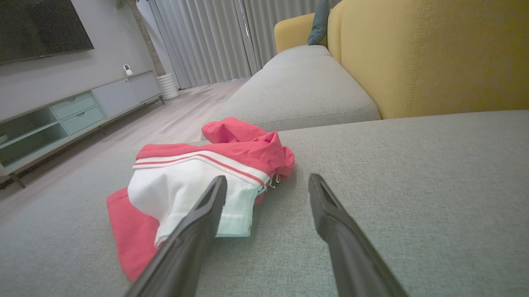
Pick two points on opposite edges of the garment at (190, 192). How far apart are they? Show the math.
Real size ≈ 23.3 cm
Opposite edges: (111, 224), (292, 153)
Size in the image = √((292 − 111)² + (224 − 153)²) = 194 px
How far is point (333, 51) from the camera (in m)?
1.642
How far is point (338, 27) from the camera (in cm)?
136.1
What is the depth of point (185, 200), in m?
0.176
